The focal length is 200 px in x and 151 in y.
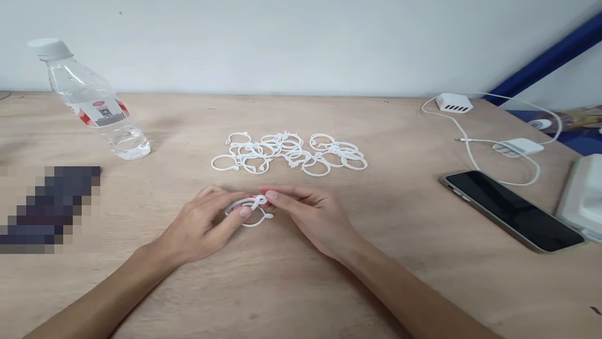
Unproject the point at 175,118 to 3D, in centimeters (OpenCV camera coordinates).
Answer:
(-28.4, -15.8, 38.8)

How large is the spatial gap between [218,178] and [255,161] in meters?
0.08

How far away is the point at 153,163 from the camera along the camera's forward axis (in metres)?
0.29

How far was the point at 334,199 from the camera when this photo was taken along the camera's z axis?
0.25m

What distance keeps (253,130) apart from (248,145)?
67mm

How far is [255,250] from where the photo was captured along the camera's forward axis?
250mm

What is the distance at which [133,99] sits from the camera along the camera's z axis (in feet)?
1.35

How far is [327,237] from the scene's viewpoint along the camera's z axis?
22.1cm

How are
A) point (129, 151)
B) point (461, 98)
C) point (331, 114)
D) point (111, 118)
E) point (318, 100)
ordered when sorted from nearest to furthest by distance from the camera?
point (111, 118), point (129, 151), point (331, 114), point (318, 100), point (461, 98)

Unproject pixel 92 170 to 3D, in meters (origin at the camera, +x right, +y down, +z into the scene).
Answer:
(-0.348, 0.005, 0.247)

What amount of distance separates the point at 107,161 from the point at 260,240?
1.049ft

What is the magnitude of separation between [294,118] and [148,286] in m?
0.46

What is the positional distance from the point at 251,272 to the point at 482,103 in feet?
2.54

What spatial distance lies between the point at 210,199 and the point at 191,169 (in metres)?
0.13

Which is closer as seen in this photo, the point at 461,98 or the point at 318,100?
the point at 318,100

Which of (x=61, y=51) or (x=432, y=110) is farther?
(x=432, y=110)

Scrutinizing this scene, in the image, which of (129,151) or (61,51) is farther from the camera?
(129,151)

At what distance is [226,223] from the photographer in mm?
198

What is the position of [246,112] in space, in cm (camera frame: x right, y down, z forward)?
(-12.9, -18.2, 45.4)

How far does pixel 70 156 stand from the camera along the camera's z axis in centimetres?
24.9

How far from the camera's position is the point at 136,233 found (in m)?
0.22

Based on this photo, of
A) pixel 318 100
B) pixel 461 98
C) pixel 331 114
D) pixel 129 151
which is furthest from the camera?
pixel 461 98

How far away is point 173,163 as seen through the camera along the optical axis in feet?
0.99
